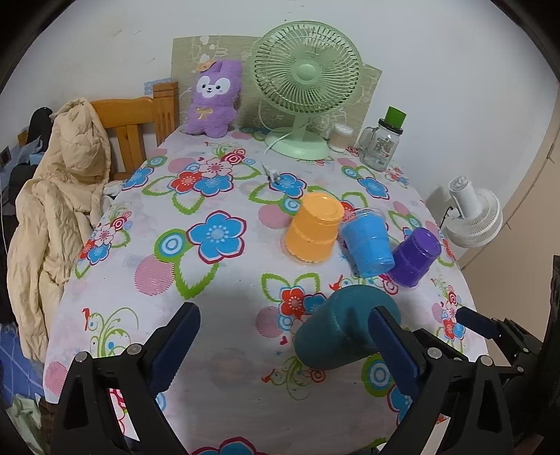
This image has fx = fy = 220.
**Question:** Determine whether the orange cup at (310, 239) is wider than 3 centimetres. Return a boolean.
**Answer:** true

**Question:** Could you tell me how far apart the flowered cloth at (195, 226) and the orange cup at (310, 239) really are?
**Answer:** Roughly 16.8 centimetres.

